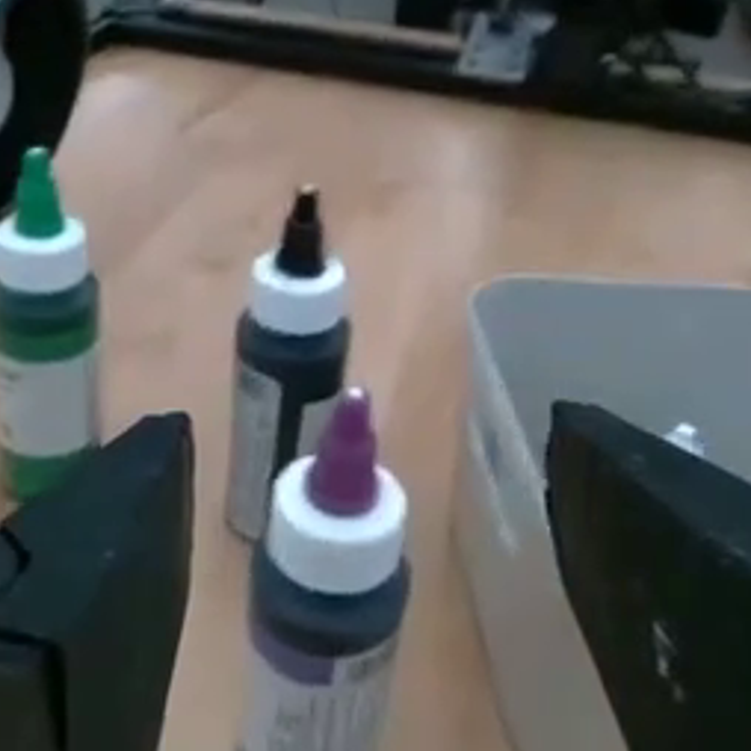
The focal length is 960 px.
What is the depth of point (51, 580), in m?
0.066
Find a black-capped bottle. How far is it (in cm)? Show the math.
Position in the image: (291, 350)
Edge pixels: (235, 360), (347, 368)
Apparent size = √((347 - 235)² + (368 - 360)²) = 112 px
Physical size ≈ 3.3 cm
Distance from the camera = focal length · physical size / apparent size = 960 · 3.3 / 112 = 28.3 cm
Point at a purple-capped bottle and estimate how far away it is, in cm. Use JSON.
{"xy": [335, 542], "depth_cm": 18.2}
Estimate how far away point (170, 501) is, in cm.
8.8
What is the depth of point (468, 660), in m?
0.277
